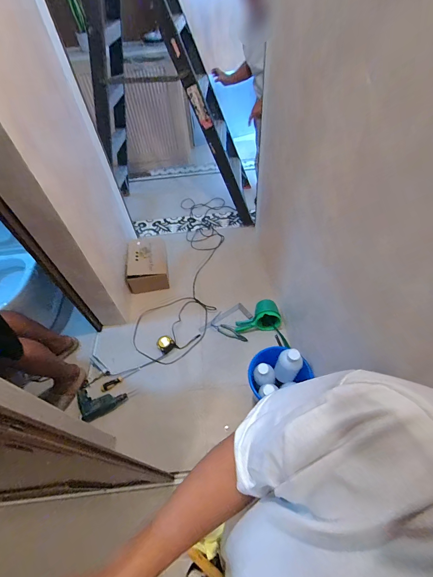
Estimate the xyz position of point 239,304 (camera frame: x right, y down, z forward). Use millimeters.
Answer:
(134, 95, 1565)

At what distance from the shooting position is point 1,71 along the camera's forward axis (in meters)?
0.837

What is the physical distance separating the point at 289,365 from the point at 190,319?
2.239ft

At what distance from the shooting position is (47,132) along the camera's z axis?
1.034 metres

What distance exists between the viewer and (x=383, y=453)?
15.5 centimetres

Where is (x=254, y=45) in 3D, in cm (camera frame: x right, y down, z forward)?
(20.8, -134.4, 150.3)

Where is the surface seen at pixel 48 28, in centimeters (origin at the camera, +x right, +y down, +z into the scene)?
(-68.3, -105.6, 110.4)

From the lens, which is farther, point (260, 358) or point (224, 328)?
point (224, 328)

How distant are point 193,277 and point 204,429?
880mm

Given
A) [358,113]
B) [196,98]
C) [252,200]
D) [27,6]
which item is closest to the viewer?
[358,113]

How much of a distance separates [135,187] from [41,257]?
1466 mm

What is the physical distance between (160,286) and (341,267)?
3.755ft

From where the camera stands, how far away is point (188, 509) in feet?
1.042

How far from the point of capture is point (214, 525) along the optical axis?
310mm

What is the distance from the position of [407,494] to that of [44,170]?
3.942 feet

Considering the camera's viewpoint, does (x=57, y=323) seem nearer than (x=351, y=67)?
No

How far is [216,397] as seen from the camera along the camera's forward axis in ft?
4.474

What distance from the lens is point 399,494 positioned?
5.78 inches

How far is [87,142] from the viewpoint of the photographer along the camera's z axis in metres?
1.359

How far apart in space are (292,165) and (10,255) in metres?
1.494

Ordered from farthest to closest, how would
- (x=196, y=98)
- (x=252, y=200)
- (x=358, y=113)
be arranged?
1. (x=252, y=200)
2. (x=196, y=98)
3. (x=358, y=113)

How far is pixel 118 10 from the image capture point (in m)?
1.561

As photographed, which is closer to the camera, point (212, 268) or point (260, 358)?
point (260, 358)
